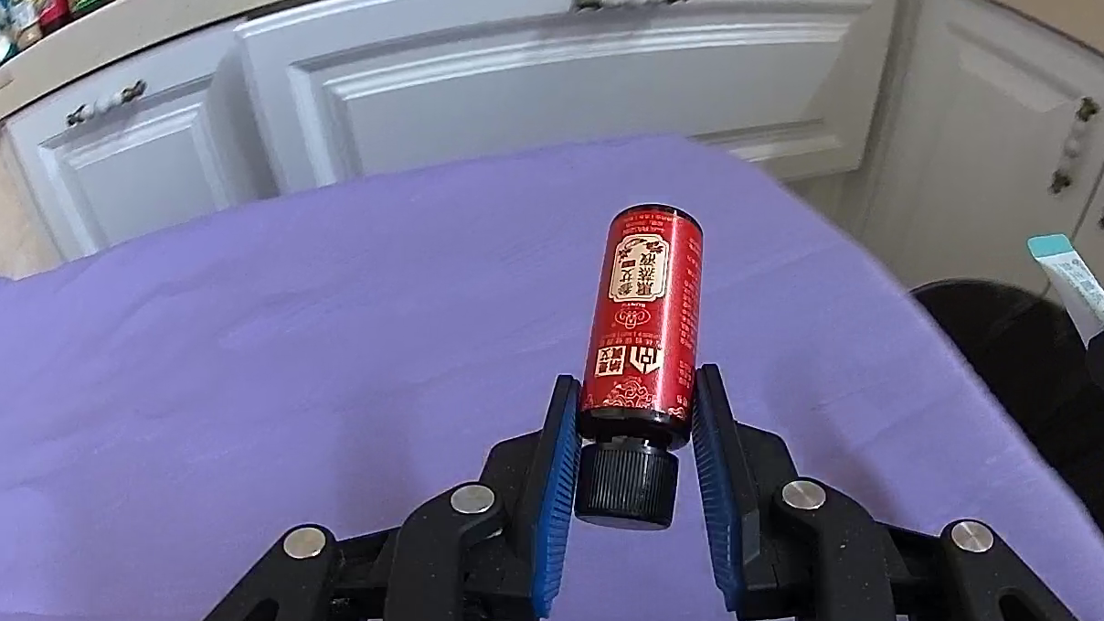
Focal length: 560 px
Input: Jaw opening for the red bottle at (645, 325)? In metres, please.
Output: Approximately 0.021 m.
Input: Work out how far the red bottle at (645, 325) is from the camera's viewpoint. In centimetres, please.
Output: Approximately 11.3 cm.
